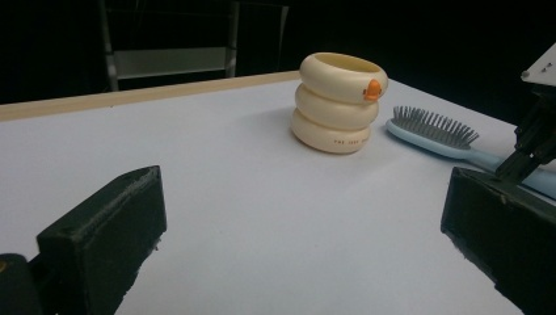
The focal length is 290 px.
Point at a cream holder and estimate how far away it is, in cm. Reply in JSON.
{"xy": [340, 89], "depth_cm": 29.9}
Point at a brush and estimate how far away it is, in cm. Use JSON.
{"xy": [425, 127], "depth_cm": 40.9}
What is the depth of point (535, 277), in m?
0.06
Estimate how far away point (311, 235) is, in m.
0.23
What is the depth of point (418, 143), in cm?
39.3
